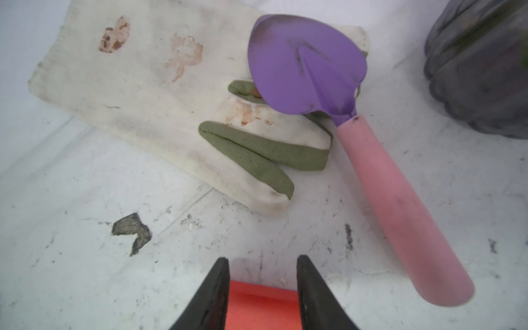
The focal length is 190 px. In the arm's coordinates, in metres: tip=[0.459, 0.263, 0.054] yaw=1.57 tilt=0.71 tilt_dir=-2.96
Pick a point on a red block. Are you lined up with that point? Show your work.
Red block: at (261, 305)
Going straight down, the gripper lands at: (266, 250)
Error right in the picture ≈ -0.002 m
Error up in the picture ≈ -0.026 m
Picture right, in the arm's axes = (cos(yaw), sin(yaw)) = (cos(1.57), sin(1.57)) = (0.001, 1.000)
Picture up, in the arm's axes = (-sin(yaw), cos(yaw)) = (-1.000, 0.001)
Move = error right * picture right + error up * picture up = -0.002 * (0.001, 1.000) + (-0.026) * (-1.000, 0.001) = (0.026, -0.002) m
Target = tip + move = (0.459, 0.263) + (0.026, -0.002) = (0.485, 0.261) m
Distance to move = sqrt(0.026^2 + (-0.002)^2) = 0.026 m
Lined up (within 0.02 m)? 0.026 >= 0.02, so no
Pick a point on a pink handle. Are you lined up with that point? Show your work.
Pink handle: at (404, 212)
Going straight down, the gripper lands at: (266, 250)
Error right in the picture ≈ 0.075 m
Error up in the picture ≈ 0.024 m
Picture right, in the arm's axes = (cos(yaw), sin(yaw)) = (cos(1.57), sin(1.57)) = (0.001, 1.000)
Picture up, in the arm's axes = (-sin(yaw), cos(yaw)) = (-1.000, 0.001)
Move = error right * picture right + error up * picture up = 0.075 * (0.001, 1.000) + 0.024 * (-1.000, 0.001) = (-0.024, 0.075) m
Target = tip + move = (0.459, 0.263) + (-0.024, 0.075) = (0.435, 0.338) m
Distance to move = sqrt((-0.024)^2 + 0.075^2) = 0.079 m
Lined up (within 0.02 m)? 0.079 >= 0.02, so no
